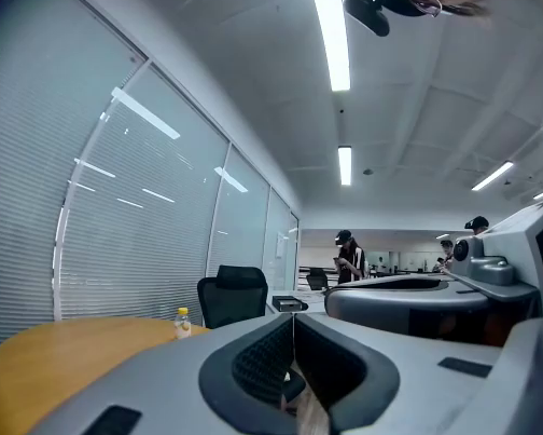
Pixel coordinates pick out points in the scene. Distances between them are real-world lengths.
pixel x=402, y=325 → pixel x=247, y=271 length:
1.116 m
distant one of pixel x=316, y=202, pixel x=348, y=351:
Pixel x=316, y=202
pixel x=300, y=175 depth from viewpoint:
4.032 m
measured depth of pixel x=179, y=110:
1.116 m
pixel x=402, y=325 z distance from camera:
0.059 m
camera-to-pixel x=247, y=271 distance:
1.101 m
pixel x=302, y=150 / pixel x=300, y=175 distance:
0.821 m
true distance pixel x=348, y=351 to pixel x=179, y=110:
1.593 m
